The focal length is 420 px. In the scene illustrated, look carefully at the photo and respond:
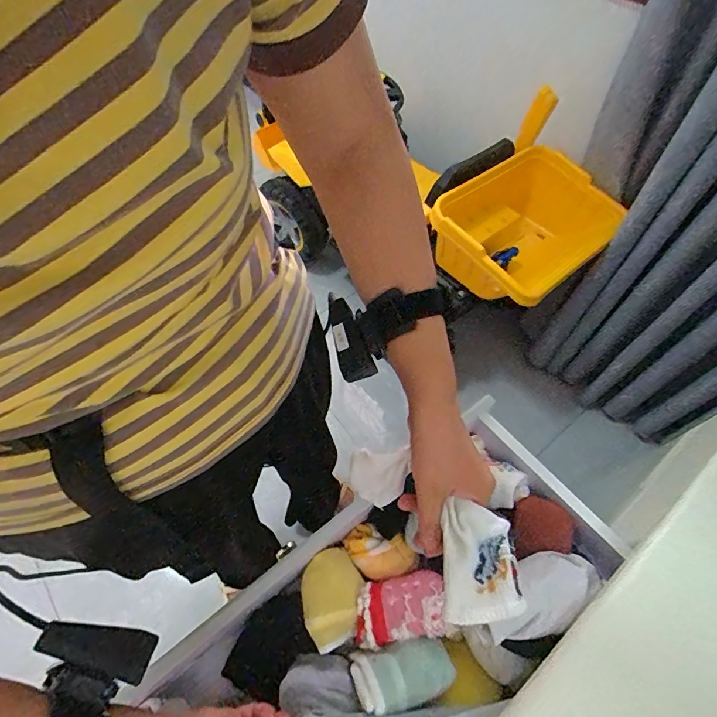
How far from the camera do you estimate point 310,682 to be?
38.5cm

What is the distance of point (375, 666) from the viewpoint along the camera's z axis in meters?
0.381

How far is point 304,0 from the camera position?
0.667ft

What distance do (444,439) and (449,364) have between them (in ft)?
0.194

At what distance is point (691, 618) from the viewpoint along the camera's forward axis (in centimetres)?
41.9

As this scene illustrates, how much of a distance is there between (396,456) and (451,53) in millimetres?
1361

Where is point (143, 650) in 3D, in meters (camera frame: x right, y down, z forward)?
(-0.147, 0.200, 0.292)

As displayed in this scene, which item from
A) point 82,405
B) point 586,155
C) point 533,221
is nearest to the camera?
point 82,405

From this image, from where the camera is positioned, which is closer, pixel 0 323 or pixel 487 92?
pixel 0 323

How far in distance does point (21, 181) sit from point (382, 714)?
17.21 inches

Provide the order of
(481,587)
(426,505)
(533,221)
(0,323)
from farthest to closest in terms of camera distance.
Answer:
(533,221) → (426,505) → (481,587) → (0,323)

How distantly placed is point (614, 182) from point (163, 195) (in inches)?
41.76

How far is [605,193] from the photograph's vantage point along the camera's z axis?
3.130 ft

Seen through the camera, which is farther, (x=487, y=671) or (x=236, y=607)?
(x=236, y=607)

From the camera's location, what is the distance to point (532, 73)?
105.2cm

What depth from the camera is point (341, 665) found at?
402mm

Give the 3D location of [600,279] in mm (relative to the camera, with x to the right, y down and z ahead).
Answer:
(599, -196, 1049)

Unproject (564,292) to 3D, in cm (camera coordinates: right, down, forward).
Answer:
(58.7, -18.8, 121.1)

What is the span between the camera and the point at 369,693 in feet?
1.194

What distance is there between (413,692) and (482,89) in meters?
1.377

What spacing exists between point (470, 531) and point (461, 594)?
44 millimetres

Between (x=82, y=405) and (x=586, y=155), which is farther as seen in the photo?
(x=586, y=155)

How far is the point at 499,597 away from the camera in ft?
1.013
